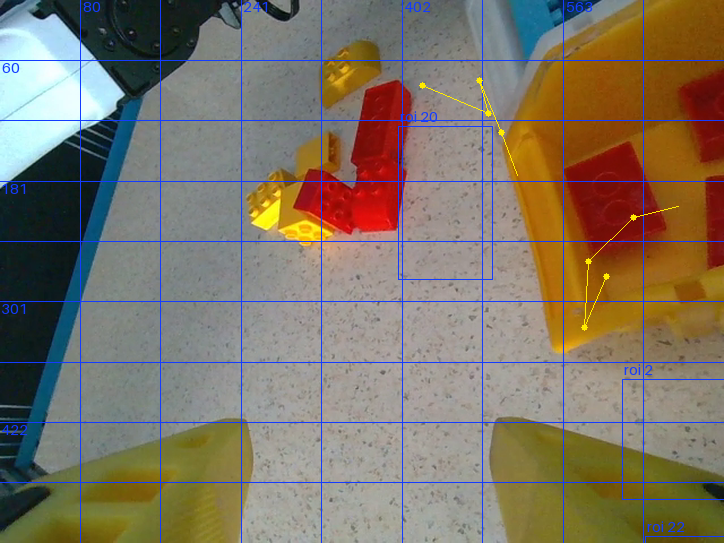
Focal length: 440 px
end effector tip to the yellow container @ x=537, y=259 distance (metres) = 0.149
